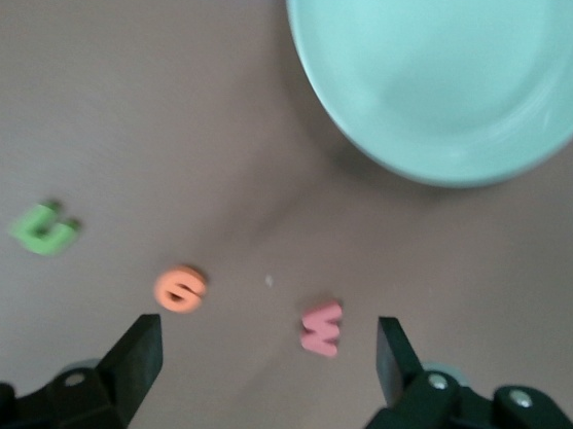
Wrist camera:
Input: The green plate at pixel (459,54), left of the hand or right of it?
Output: right
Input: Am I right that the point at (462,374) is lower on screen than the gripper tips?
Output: yes
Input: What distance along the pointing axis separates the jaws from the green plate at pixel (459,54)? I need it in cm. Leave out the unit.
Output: 8.4
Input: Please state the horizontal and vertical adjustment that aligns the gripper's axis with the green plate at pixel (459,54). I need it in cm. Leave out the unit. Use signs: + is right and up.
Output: 10.6, 12.7
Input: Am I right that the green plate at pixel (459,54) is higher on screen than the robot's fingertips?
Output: yes
